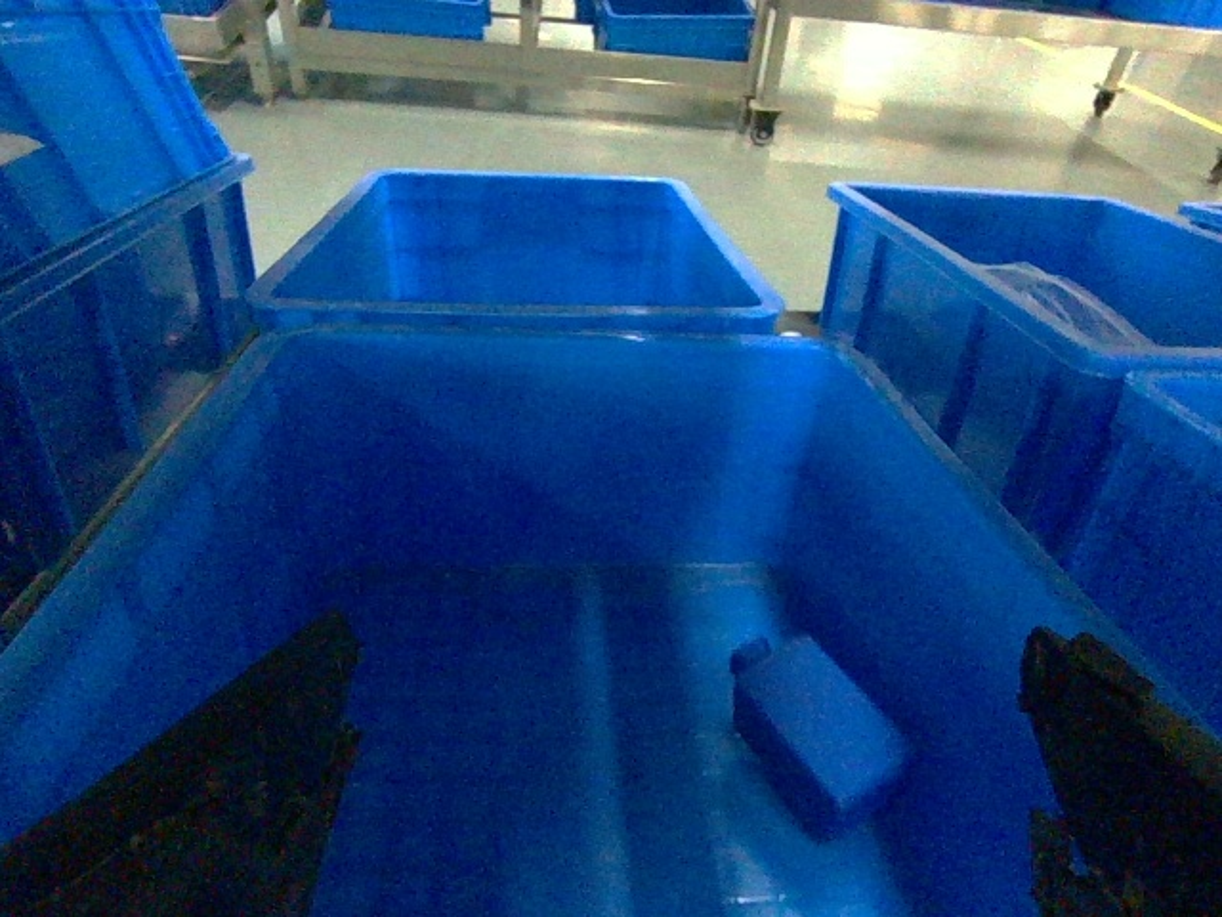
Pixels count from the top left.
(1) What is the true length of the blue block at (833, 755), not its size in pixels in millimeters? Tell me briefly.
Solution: Around 82 mm, longest side.
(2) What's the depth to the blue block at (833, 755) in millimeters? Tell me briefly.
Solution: Around 331 mm.
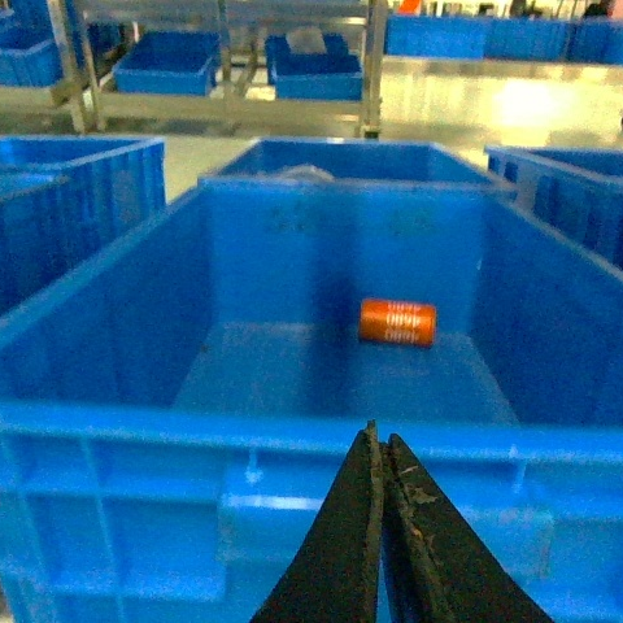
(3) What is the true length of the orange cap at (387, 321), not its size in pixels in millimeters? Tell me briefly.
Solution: Around 75 mm, longest side.
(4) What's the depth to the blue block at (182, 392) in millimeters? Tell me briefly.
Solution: Around 467 mm.
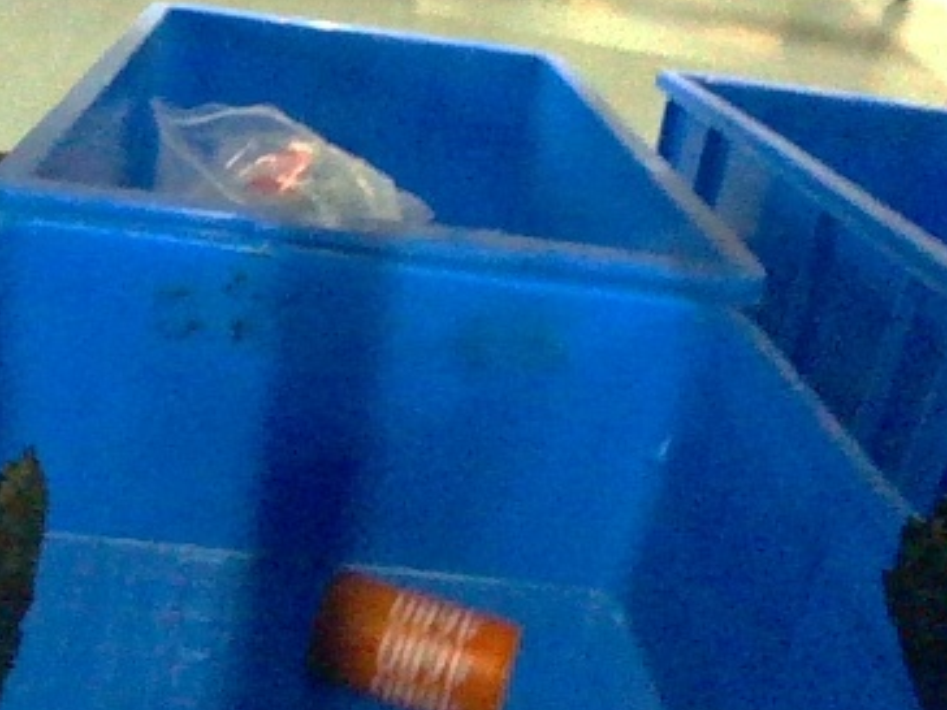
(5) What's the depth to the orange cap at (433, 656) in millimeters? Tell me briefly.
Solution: Around 405 mm.
